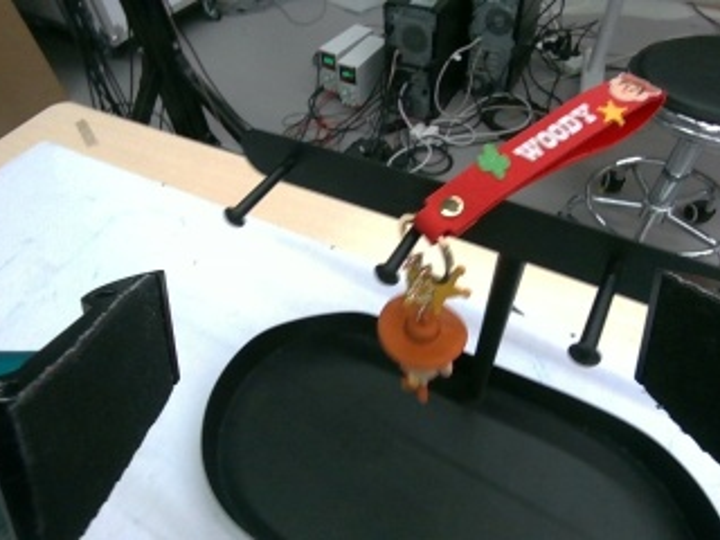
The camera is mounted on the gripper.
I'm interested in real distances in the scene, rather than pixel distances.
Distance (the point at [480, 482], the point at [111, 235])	37.5 cm
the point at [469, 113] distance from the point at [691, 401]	159.8 cm
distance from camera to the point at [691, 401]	8.3 cm
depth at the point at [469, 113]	156.5 cm
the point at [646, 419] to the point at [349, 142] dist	133.3 cm
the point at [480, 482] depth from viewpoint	29.3 cm
